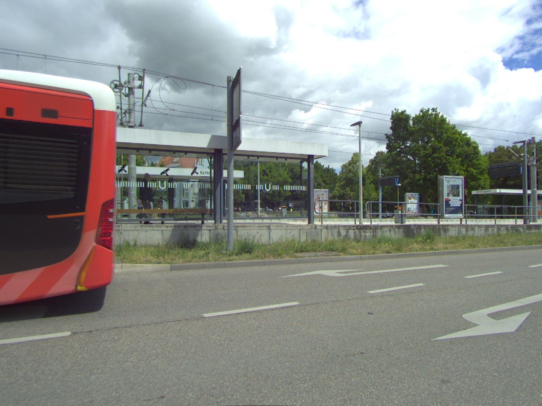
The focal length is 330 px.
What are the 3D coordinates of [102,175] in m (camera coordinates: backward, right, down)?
(-4.27, -2.19, -0.34)

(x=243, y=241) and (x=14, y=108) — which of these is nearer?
(x=14, y=108)

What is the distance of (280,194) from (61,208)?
1758 inches

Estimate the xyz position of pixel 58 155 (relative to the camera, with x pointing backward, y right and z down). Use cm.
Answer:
(-413, -269, -58)

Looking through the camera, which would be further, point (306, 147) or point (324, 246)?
point (306, 147)

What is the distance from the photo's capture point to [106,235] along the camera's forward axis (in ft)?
14.4

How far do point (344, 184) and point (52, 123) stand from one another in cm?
7381

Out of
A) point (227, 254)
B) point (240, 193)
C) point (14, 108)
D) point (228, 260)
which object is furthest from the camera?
point (240, 193)

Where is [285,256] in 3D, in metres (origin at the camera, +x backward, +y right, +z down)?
(-8.55, 0.38, 1.32)

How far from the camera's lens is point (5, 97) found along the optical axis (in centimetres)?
379

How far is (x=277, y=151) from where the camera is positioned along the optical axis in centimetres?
1221

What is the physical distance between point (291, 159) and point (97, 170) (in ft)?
33.9

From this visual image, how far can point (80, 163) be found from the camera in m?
4.15

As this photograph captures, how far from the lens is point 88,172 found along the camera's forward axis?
418 cm

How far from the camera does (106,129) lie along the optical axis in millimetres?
4298

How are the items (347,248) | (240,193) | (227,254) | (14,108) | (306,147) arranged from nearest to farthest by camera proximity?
(14,108) → (227,254) → (347,248) → (306,147) → (240,193)

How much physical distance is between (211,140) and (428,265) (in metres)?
7.19

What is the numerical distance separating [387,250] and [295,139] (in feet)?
15.6

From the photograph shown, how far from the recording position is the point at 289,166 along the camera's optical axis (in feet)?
222

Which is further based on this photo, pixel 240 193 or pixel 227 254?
pixel 240 193

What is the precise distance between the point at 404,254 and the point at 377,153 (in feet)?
242

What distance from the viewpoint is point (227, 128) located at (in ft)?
30.9

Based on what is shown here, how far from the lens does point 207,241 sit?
1042 cm
